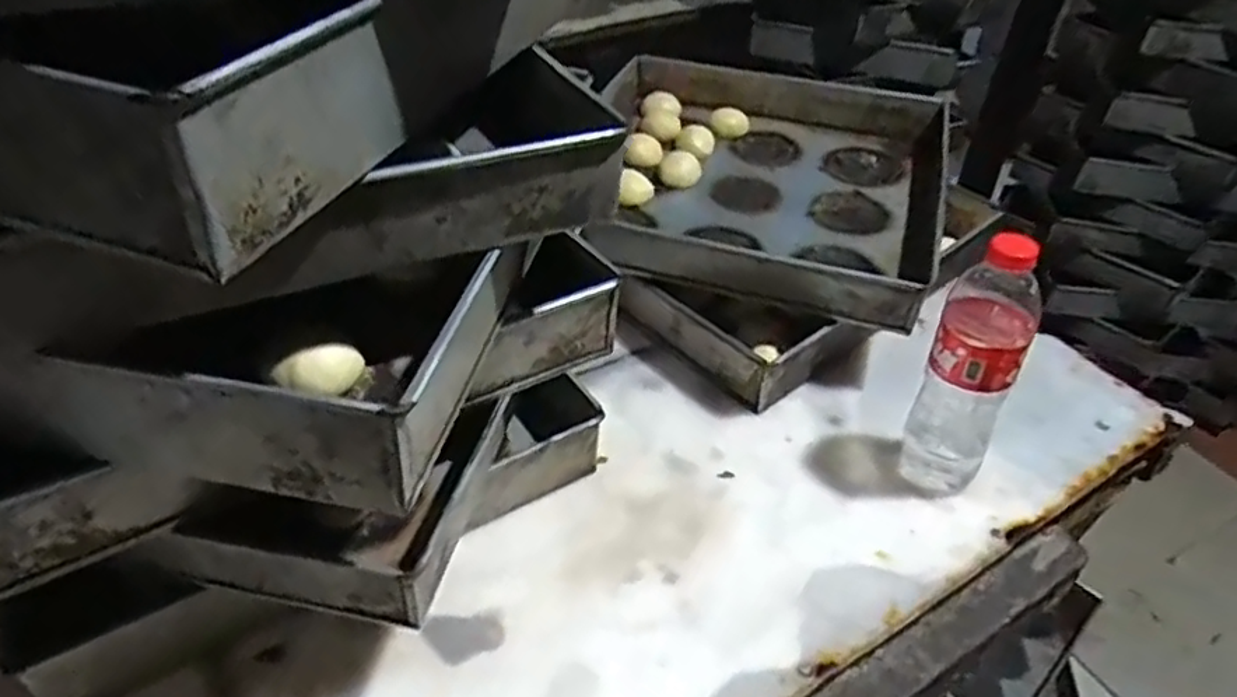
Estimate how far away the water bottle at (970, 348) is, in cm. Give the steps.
Endpoints: (1023, 233), (925, 493)
Real size ≈ 21.7 cm
Apparent size = √((1023 - 925)² + (493 - 233)²) = 278 px
Focal length ≈ 790 px
Depth = focal length · real size / apparent size = 790 · 21.7 / 278 = 61.7 cm
